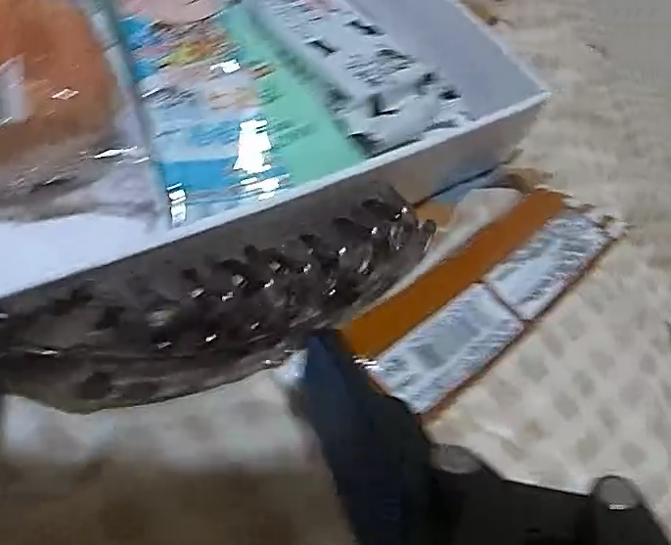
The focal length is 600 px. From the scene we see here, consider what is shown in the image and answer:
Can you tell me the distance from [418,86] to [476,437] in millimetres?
130

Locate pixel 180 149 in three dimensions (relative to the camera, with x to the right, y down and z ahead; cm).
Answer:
(-4.4, -3.5, 16.4)

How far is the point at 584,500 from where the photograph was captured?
0.083 metres

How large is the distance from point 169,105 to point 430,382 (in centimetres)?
10.6

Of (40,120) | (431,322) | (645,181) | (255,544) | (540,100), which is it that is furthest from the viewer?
(645,181)

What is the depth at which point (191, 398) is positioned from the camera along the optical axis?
13.0cm

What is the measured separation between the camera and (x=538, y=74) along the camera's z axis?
1.027ft

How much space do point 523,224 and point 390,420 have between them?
0.118 metres

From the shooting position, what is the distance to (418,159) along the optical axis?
0.172m

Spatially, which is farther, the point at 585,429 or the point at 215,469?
the point at 585,429

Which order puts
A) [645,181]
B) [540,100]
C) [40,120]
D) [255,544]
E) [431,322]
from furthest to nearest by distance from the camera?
[645,181] → [540,100] → [431,322] → [40,120] → [255,544]

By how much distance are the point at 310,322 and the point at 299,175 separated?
5.9 centimetres

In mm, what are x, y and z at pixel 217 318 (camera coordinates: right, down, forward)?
(-25, 10, 128)

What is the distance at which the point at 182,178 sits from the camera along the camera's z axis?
16.2 centimetres

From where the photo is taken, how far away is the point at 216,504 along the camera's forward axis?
11.0 cm

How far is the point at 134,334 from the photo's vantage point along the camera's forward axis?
115 mm

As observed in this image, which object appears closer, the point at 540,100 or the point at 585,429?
the point at 585,429

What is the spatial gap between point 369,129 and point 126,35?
88 millimetres

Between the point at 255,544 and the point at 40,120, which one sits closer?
the point at 255,544

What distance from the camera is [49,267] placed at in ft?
0.482

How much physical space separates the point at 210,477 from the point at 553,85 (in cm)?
28.8

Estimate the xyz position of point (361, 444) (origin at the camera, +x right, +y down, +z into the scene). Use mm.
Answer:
(5, 27, 94)

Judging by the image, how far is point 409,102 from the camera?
0.215 meters
